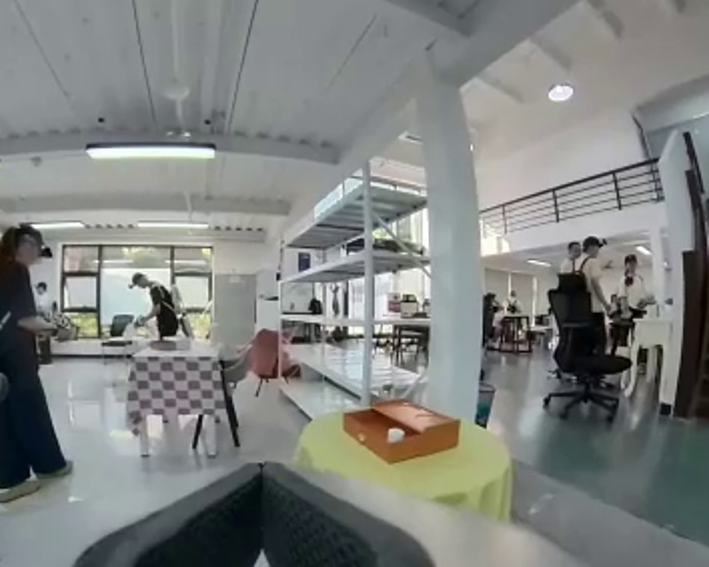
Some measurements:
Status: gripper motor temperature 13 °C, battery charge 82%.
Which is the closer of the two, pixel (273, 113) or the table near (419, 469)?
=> the table near (419, 469)
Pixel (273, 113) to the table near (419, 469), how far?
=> 2.86 m
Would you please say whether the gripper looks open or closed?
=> The gripper looks closed, as its two dark jaws meet at the tips.
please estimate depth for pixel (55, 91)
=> 1.42 m
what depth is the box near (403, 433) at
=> 0.75 m
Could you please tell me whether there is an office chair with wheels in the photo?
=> Yes, there is.
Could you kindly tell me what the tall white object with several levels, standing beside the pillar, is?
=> It is a shelving rack.
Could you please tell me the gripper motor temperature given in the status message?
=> The gripper motor temperature is 13 °C.
